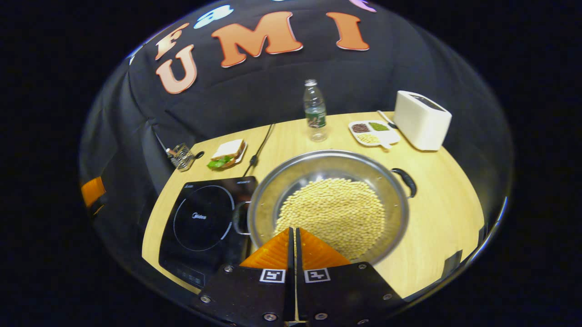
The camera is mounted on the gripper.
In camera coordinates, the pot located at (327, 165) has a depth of 0.318 meters.
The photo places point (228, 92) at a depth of 0.556 meters.
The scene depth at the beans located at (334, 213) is 0.270 meters.
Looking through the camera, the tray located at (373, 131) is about 0.432 meters away.
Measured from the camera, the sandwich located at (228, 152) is 0.454 meters away.
